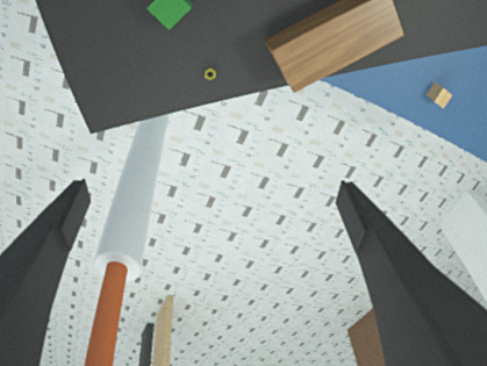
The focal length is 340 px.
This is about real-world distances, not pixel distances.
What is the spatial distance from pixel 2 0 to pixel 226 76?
1.03 meters

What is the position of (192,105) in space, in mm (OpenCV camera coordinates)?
(-65, -99, 420)

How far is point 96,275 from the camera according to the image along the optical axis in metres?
1.74

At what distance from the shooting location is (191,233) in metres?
1.56

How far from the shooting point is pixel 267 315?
2116 mm

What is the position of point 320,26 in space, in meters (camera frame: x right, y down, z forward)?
(0.084, -0.164, 0.325)

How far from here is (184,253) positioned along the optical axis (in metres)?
1.65

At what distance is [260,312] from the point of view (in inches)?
82.15

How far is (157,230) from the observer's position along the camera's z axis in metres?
1.54

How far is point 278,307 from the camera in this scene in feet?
6.76

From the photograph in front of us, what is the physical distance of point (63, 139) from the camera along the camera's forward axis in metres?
1.20

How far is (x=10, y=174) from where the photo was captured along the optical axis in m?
1.27

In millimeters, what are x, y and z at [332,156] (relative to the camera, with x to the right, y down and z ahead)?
(373, -106, 1373)
